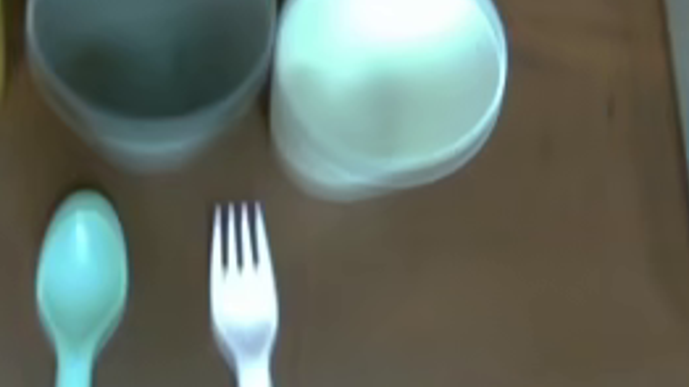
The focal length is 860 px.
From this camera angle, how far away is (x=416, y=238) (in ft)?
1.16

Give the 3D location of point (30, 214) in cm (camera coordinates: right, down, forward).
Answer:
(-12.1, 0.8, 31.9)

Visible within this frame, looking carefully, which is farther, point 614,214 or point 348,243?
point 614,214

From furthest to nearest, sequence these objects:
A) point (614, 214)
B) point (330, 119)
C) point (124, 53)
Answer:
1. point (614, 214)
2. point (124, 53)
3. point (330, 119)

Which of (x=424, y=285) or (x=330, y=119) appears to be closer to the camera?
(x=330, y=119)

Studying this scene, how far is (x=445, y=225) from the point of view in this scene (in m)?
0.36

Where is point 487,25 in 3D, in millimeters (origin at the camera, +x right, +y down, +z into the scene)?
(46, -55, 283)

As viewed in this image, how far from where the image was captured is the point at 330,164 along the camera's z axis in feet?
0.96

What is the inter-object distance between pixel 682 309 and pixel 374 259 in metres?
0.14

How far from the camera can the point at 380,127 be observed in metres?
0.28

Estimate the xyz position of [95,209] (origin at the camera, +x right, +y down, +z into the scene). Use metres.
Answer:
(-0.094, 0.006, 0.317)

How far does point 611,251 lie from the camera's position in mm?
374

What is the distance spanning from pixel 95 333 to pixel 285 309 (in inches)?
2.87

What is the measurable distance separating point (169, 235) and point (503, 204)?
14.0cm

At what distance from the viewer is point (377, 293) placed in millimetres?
346

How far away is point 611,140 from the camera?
386 millimetres

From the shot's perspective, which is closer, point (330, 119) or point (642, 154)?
point (330, 119)

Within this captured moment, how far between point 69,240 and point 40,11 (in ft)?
0.28

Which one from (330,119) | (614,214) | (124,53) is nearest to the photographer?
(330,119)

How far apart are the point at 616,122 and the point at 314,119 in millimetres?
170

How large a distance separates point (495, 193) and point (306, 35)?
0.13m

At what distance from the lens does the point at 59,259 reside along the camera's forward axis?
0.31m

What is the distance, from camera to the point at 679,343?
0.37m
